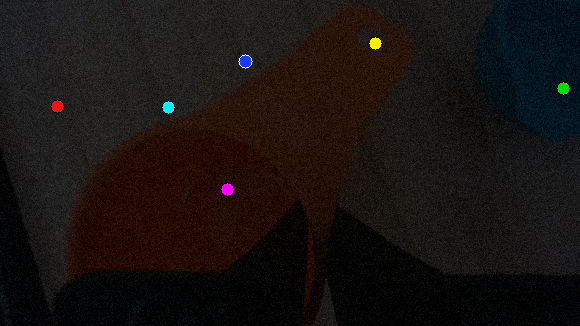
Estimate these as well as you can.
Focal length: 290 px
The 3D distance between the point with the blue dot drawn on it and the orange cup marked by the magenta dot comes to 7 centimeters.
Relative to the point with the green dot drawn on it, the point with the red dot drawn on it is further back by 7 centimeters.
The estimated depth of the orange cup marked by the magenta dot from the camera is 13 centimeters.
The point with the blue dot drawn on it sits 16 centimeters from the camera.
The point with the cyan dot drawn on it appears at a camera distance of 17 centimeters.
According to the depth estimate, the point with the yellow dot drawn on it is 14 centimeters from the camera.
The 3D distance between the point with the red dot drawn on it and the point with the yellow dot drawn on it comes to 20 centimeters.
